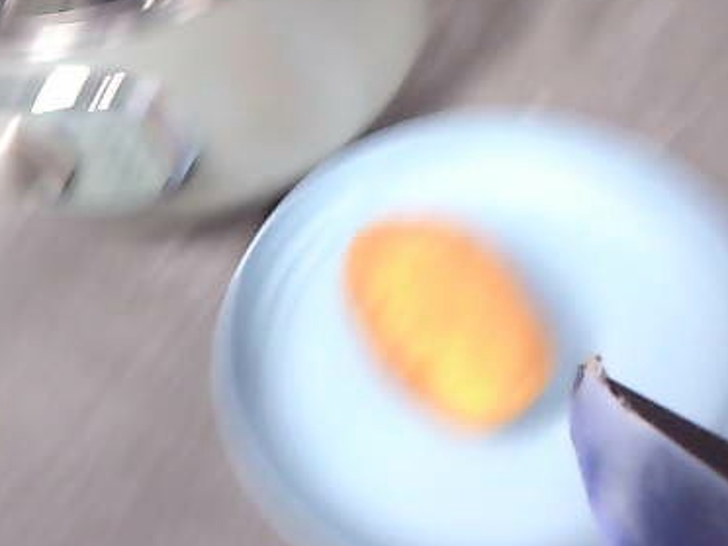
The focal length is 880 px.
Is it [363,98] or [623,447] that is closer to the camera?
[623,447]

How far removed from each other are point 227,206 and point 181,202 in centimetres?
2.2

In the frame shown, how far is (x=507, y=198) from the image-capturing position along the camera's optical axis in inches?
15.22

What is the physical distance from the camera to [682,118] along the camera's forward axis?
40.0cm

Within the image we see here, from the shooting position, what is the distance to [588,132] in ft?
1.327

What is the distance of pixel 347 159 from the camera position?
38.5 centimetres

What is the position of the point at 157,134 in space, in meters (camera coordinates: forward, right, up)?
(0.324, -0.078, 0.052)

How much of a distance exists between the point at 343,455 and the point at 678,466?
246mm

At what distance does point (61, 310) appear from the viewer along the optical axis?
39.7 cm

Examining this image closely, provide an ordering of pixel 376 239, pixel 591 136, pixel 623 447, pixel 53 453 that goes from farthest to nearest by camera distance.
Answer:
pixel 591 136 > pixel 53 453 > pixel 376 239 > pixel 623 447

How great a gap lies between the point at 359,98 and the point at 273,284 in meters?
0.087

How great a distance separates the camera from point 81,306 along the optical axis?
397 millimetres

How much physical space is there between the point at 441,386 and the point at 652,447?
192 millimetres

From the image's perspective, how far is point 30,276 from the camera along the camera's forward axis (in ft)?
1.343

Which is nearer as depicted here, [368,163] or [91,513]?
[91,513]

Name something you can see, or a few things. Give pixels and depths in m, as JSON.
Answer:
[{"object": "plate", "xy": [654, 241], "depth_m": 0.362}, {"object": "steamer", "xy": [263, 85], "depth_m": 0.332}]

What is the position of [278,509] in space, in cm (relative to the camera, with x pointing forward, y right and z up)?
(31.5, -3.0, -8.3)

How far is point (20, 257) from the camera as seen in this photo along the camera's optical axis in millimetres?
416
